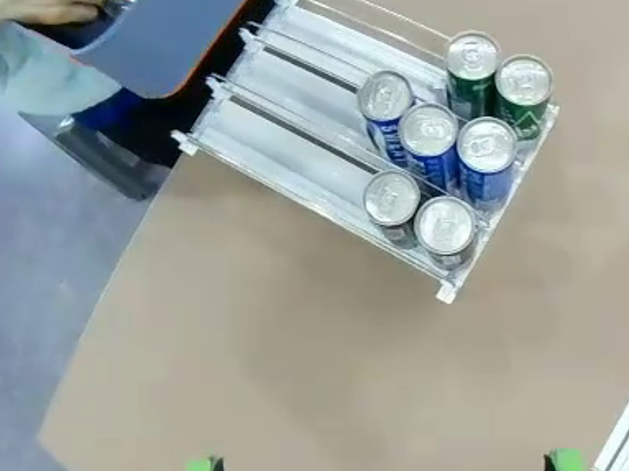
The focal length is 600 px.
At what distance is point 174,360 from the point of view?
0.679m

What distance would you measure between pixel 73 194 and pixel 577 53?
1646mm

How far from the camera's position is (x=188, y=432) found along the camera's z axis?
0.658 metres

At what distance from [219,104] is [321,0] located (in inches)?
7.29

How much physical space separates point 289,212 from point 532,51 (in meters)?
0.341

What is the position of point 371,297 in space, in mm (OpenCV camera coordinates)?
(62, 67, 633)

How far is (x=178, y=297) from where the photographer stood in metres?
0.693

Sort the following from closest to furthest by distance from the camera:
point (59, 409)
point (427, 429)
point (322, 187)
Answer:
point (427, 429), point (322, 187), point (59, 409)

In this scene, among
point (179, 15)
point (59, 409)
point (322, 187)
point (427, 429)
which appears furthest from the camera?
point (59, 409)

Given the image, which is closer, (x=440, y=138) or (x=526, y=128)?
(x=440, y=138)

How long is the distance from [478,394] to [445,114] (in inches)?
11.38

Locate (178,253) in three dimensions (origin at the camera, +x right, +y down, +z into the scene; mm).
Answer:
(-165, 20, 705)

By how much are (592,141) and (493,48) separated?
18.4cm

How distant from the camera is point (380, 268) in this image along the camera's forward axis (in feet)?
2.090

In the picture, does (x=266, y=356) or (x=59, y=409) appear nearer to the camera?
(x=266, y=356)

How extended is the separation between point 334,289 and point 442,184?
0.544 feet

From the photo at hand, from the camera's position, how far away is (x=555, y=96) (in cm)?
62.4

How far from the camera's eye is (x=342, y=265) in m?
0.649

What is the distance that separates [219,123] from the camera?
0.722 meters

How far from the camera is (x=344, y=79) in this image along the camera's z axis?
69.0 cm

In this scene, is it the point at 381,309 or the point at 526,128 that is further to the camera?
the point at 381,309

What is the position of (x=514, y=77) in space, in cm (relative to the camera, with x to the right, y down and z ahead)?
(17.6, -14.4, 49.8)

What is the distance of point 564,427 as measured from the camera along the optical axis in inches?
21.71
